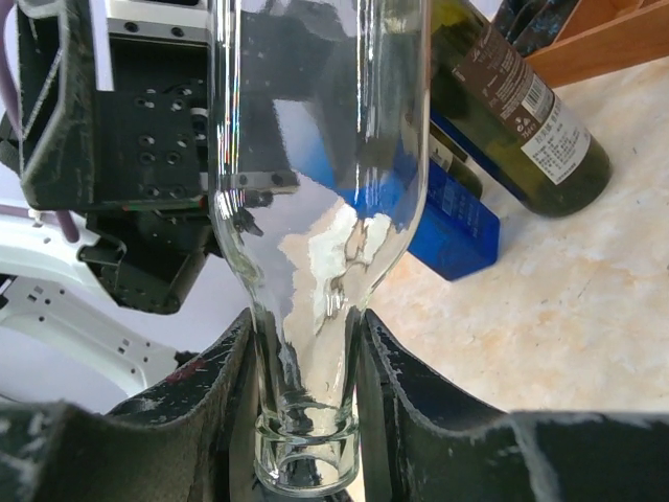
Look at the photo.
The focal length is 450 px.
### Measure how far pixel [353, 52] and pixel [493, 208] are from each other.
[A] 0.096 m
[B] 0.047 m
[C] 0.194 m
[D] 0.396 m
D

### I need the actual distance from pixel [94, 271] to pixel [377, 225], not the on-screen one.
[A] 0.596 m
[B] 0.273 m
[C] 0.126 m
[D] 1.298 m
B

### Could you estimate how far pixel [377, 225] is from the camera?
[A] 0.108 m
[B] 0.151 m
A

### Pixel [479, 234] to pixel [345, 389], how far?
[A] 1.191 m
[B] 0.623 m
[C] 0.326 m
C

### What distance separates pixel [345, 389] from the camera?
[A] 0.218 m
[B] 0.118 m
[C] 0.403 m
[D] 0.064 m
B

### Which of pixel [94, 271] and pixel [502, 180] is at the front, depth-wise?
[A] pixel [94, 271]
[B] pixel [502, 180]
A

### For this image, determine the depth of pixel [493, 208].
[A] 0.116 m
[B] 0.232 m
[C] 0.464 m
C

